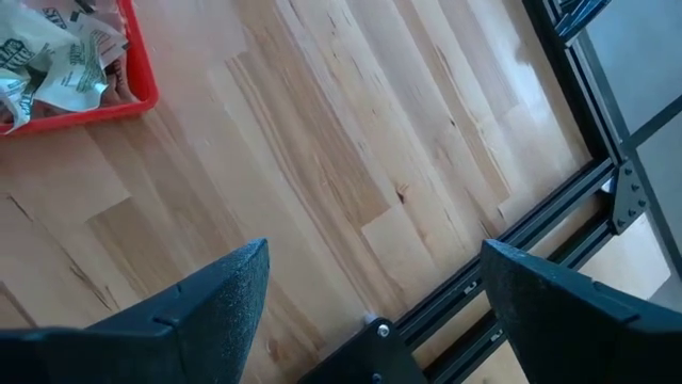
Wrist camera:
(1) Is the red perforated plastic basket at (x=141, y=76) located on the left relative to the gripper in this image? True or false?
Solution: true
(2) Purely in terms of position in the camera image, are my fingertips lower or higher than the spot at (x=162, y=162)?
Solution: lower
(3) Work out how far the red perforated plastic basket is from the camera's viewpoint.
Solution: 225 mm
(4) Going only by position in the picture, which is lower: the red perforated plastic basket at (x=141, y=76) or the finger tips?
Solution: the finger tips
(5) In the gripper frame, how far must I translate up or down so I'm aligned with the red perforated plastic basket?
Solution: 48 mm up
